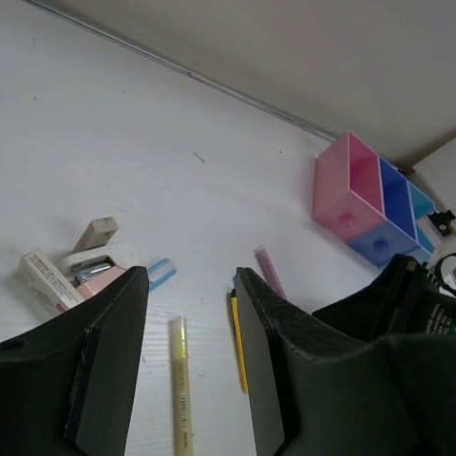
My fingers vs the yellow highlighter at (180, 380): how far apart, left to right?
left 1.5 centimetres
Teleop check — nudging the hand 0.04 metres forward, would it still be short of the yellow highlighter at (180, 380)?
no
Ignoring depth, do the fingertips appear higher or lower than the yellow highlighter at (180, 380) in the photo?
higher
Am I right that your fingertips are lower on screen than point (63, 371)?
no
